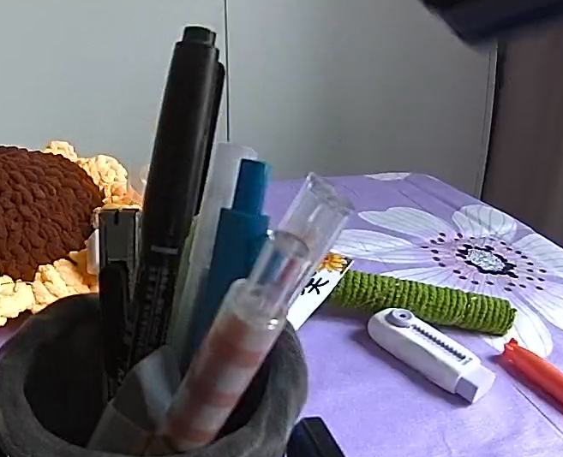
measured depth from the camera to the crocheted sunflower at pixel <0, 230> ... 26 cm
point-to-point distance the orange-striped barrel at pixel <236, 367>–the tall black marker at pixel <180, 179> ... 4 cm
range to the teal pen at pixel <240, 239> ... 10 cm
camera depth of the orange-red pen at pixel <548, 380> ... 25 cm
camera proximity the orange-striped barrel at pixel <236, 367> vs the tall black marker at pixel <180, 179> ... the orange-striped barrel
